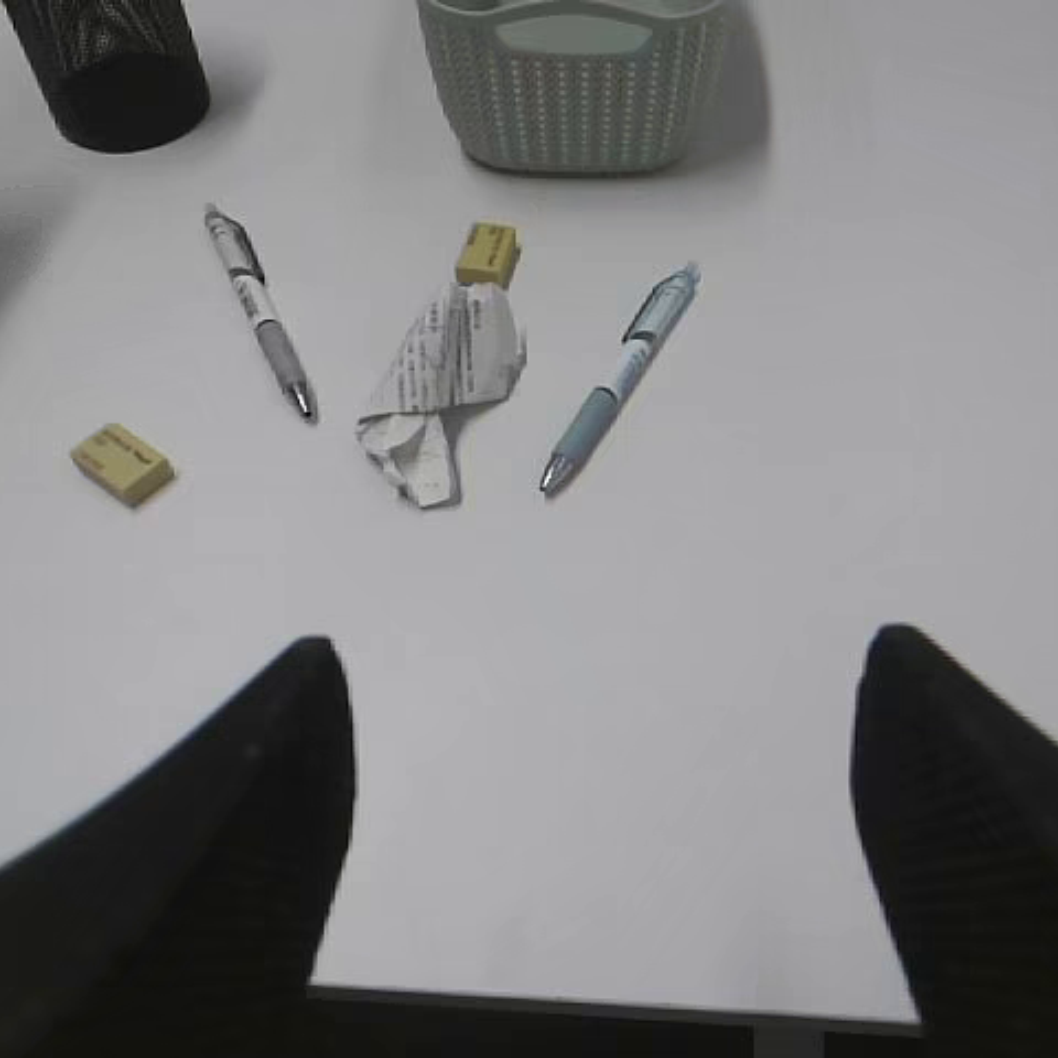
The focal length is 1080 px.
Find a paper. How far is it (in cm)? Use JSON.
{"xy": [463, 351], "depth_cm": 42.9}
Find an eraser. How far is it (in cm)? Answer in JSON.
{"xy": [115, 457], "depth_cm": 40.9}
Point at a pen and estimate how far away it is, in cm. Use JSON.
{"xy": [673, 296], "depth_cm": 47.6}
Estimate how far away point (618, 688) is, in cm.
36.6
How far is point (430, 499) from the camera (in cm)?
41.2
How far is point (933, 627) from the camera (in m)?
0.383
